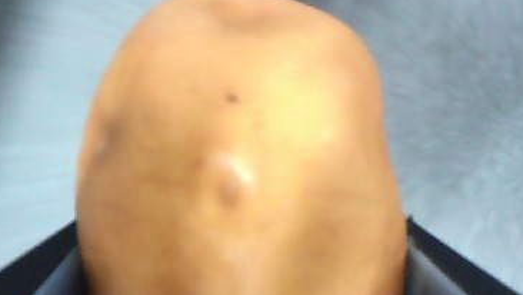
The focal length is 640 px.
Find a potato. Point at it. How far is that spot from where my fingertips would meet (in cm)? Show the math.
Where the fingertips would meet: pixel (252, 229), depth ≈ 13.4 cm
Potato: pixel (243, 225), depth ≈ 9.0 cm
Forward = object depth - fingertip depth = 9.0 - 13.4 = -4.4 cm
Right of the fingertips ≈ -0.1 cm
Down from the fingertips ≈ -0.9 cm
Distance = sqrt(forward^2 + right^2 + down^2) = sqrt((-4.4)^2 + (-0.1)^2 + (-0.9)^2) = 4.5 cm
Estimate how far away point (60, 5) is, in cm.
19.5
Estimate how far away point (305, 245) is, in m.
0.093
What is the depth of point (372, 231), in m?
0.099
